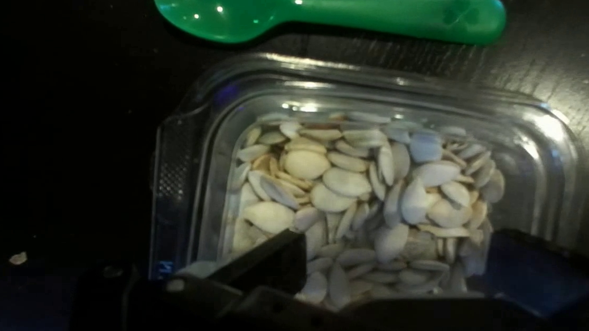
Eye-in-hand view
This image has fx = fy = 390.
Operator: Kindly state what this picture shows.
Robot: The picture shows a gripper positioned over a transparent container of pale seeds, with a green spoon lying nearby on a dark surface.
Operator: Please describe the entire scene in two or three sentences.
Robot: A clear plastic container holding many pale, flat seeds rests on a dark surface. A shiny green utensil lies just beyond the container, near the top of the view. The dark jaws of a gripper reach in from the bottom of the image.
Operator: Quick sanity check: the point at (179, 28) more than 70 millimetres out from the camera? Return a boolean.
Robot: True
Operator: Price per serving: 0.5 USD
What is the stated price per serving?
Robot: The stated price per serving is 0.5 USD.
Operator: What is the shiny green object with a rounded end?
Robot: It appears to be a green plastic spoon.
